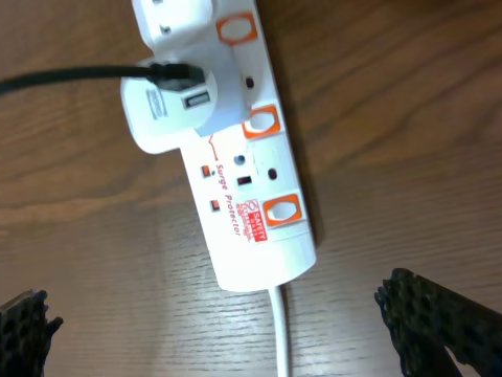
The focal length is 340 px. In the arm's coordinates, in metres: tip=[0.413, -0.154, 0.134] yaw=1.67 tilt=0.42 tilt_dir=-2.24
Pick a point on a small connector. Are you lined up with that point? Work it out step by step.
Small connector: at (176, 78)
Spot straight below the gripper: (261, 218)
Gap right in the image ≈ -0.028 m
Gap up in the image ≈ 0.072 m
Image right, in the arm's axes = (cos(yaw), sin(yaw)) = (cos(1.67), sin(1.67)) = (-0.099, 0.995)
Image up, in the arm's axes = (-sin(yaw), cos(yaw)) = (-0.995, -0.099)
Move = gap right × image right + gap up × image up = -0.028 × (-0.099, 0.995) + 0.072 × (-0.995, -0.099) = (-0.069, -0.035) m
Target = tip + move = (0.413, -0.154) + (-0.069, -0.035) = (0.344, -0.189) m
Length of the move = √((-0.069)² + (-0.035)²) = 0.077 m
Lined up (within 0.02 m)? 0.077 ≥ 0.02, so no
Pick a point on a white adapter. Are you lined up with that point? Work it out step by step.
White adapter: at (218, 119)
Spot straight below the gripper: (261, 218)
Gap right in the image ≈ -0.018 m
Gap up in the image ≈ 0.057 m
Image right, in the arm's axes = (cos(yaw), sin(yaw)) = (cos(1.67), sin(1.67)) = (-0.099, 0.995)
Image up, in the arm's axes = (-sin(yaw), cos(yaw)) = (-0.995, -0.099)
Move = gap right × image right + gap up × image up = -0.018 × (-0.099, 0.995) + 0.057 × (-0.995, -0.099) = (-0.055, -0.024) m
Target = tip + move = (0.413, -0.154) + (-0.055, -0.024) = (0.358, -0.178) m
Length of the move = √((-0.055)² + (-0.024)²) = 0.060 m
Lined up (within 0.02 m)? 0.060 ≥ 0.02, so no
